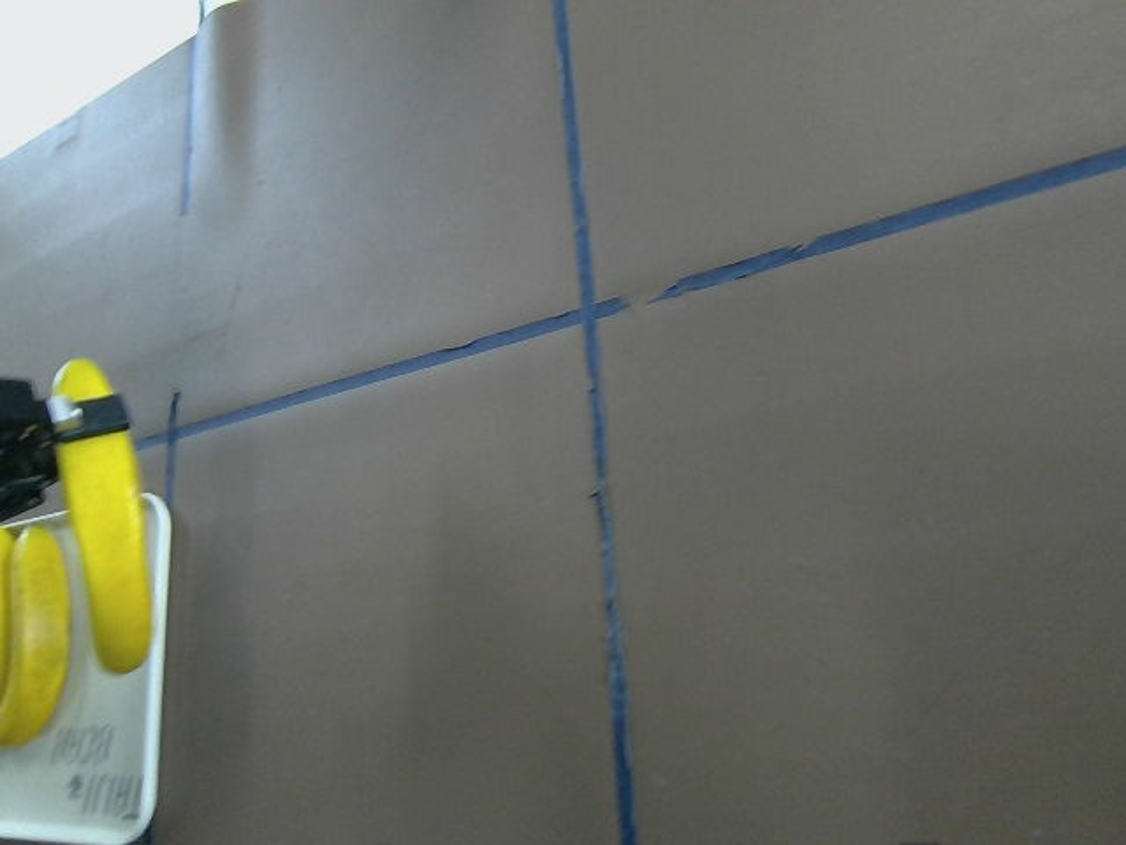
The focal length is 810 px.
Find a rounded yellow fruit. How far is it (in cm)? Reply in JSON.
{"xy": [37, 597], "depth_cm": 69.4}
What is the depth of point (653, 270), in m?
0.487
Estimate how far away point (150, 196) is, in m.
0.776
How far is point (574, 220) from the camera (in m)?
0.523
